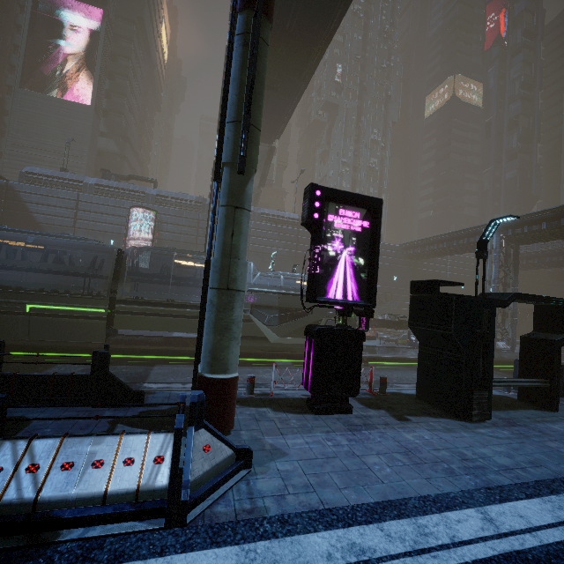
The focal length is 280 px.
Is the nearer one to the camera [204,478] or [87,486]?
[87,486]

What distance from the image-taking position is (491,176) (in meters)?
62.5

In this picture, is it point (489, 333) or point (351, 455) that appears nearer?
point (351, 455)

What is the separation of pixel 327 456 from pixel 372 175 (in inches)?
2289

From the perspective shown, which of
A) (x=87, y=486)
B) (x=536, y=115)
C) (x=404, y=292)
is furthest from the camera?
(x=536, y=115)

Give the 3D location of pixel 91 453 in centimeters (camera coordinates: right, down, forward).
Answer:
(-258, 232, 382)

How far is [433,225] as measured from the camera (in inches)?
2571

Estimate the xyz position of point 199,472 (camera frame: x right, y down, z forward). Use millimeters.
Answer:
(-1170, 2709, 4004)

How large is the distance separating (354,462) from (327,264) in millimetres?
4561

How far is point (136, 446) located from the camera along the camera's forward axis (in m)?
4.02

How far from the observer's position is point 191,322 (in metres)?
15.1

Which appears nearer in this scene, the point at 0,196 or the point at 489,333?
the point at 489,333

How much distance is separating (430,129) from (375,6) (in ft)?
92.4

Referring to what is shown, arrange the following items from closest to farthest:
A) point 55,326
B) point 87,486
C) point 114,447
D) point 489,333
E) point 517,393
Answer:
point 87,486 → point 114,447 → point 489,333 → point 517,393 → point 55,326

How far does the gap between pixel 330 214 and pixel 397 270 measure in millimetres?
35175

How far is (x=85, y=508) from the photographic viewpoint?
11.2 ft

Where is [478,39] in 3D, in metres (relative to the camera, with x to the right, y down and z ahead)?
(46.23, -56.98, 66.19)

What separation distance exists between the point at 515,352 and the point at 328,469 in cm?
2914

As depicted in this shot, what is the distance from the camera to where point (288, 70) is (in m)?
21.3

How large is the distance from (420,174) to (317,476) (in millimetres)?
80311

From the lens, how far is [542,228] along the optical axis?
77.1 ft

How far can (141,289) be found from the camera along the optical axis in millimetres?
30312

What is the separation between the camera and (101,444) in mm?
3932
